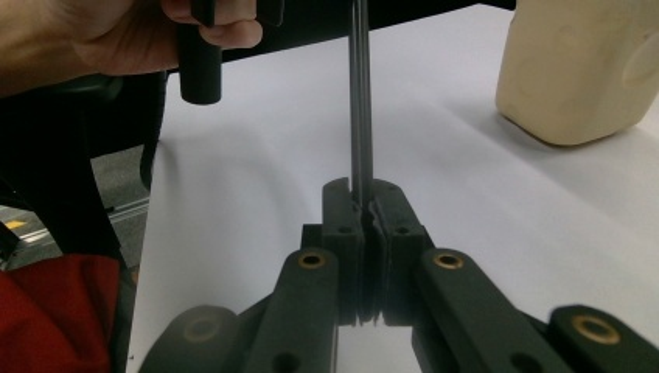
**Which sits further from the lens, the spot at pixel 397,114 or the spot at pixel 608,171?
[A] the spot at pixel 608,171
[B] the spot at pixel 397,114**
[B] the spot at pixel 397,114

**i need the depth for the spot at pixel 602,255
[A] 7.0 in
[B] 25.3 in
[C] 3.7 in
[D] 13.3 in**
[A] 7.0 in

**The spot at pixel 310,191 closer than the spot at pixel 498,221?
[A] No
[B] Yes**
[A] No

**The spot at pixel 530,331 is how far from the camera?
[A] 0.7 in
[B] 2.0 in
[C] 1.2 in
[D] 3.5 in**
[B] 2.0 in

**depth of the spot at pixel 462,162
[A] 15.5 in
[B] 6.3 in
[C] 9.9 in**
[C] 9.9 in

